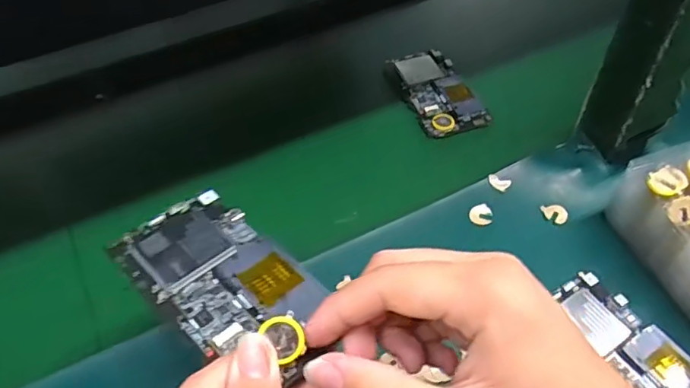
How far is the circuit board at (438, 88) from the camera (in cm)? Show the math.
Edge pixels: (387, 61), (491, 120)
Real size ≈ 12.0 cm
Size in pixels = √((491 - 387)² + (120 - 61)²) = 120 px
Focal length ≈ 550 px
Depth = focal length · real size / size in pixels = 550 · 12.0 / 120 = 55.0 cm
